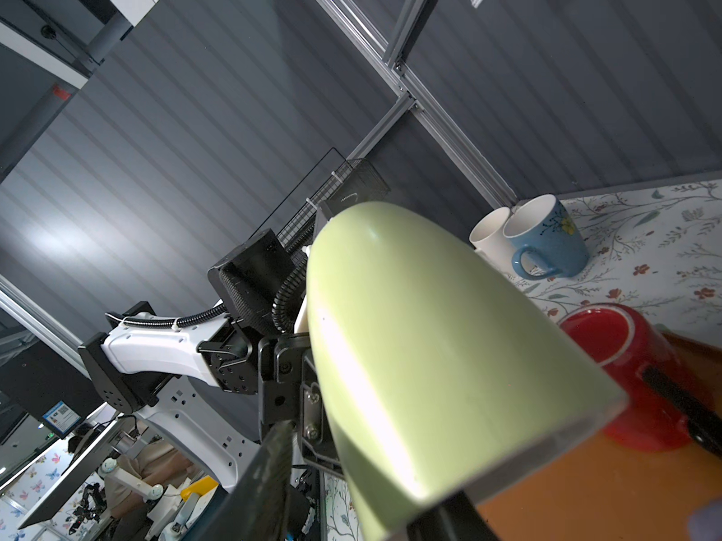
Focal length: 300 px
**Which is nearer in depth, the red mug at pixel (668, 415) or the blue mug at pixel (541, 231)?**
red mug

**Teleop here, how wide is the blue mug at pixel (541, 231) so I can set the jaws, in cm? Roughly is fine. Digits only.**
9

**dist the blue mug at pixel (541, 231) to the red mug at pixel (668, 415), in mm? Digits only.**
245

